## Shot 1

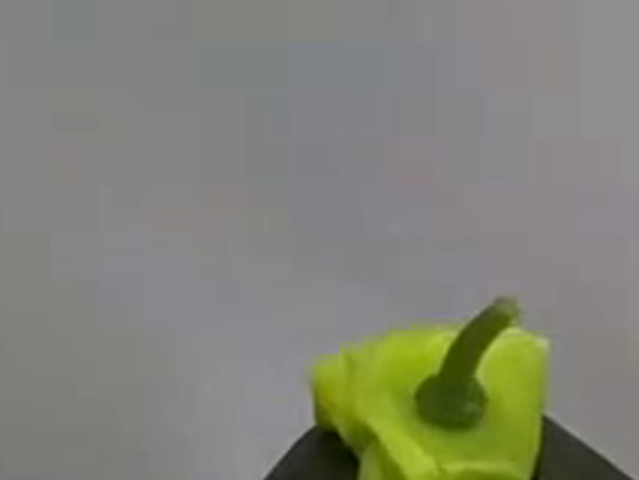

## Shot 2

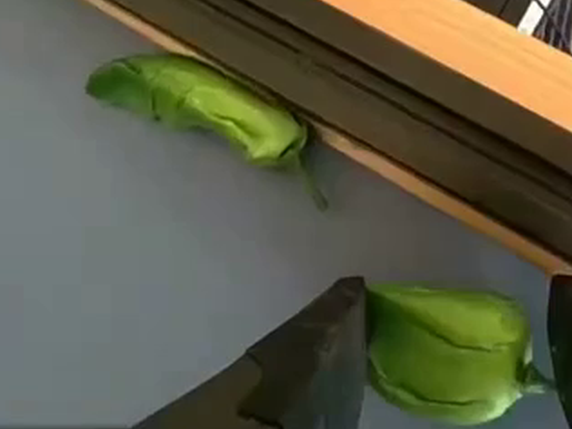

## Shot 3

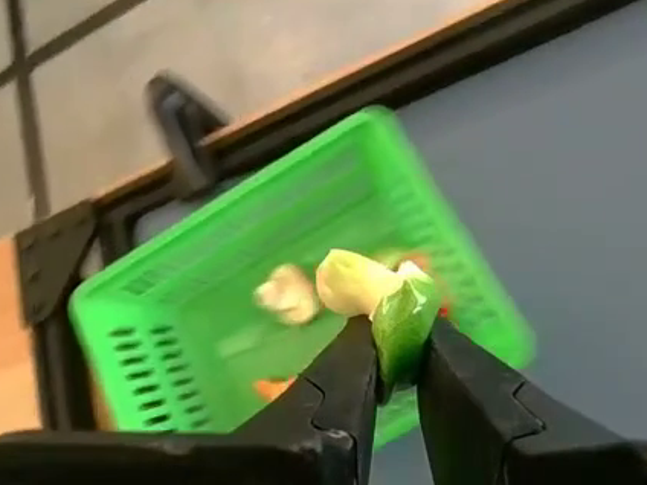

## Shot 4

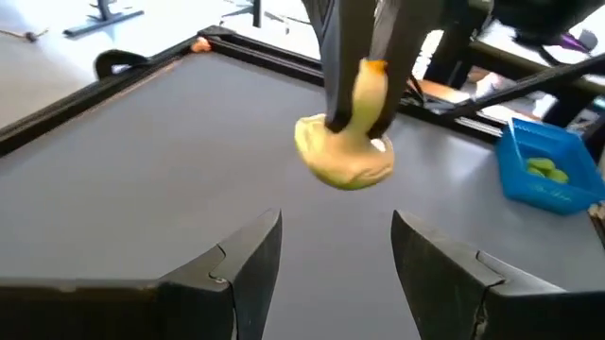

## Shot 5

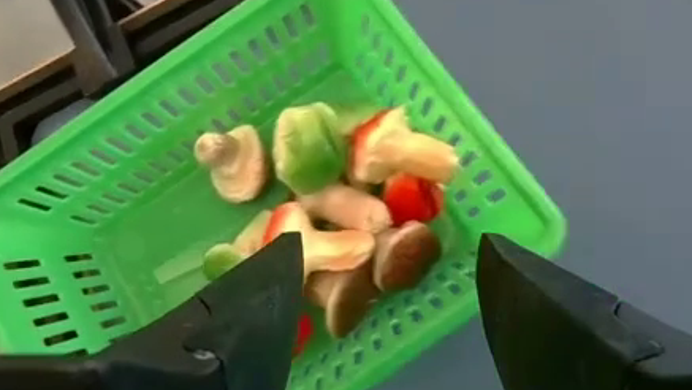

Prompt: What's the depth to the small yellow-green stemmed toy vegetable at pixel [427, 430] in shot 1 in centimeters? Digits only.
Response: 8.7

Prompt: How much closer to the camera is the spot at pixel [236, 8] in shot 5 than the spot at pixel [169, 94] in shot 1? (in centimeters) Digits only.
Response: 6.4

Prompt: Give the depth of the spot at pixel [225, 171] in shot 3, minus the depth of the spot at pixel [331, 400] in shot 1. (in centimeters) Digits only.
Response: 18.0

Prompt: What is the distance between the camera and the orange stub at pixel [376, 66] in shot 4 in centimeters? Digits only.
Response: 8.0

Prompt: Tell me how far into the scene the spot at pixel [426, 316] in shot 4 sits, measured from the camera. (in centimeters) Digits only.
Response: 7.6

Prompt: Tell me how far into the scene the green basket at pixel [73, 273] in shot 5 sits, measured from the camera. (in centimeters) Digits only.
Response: 19.0

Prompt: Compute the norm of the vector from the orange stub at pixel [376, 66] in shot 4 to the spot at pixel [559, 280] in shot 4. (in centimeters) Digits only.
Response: 40.9

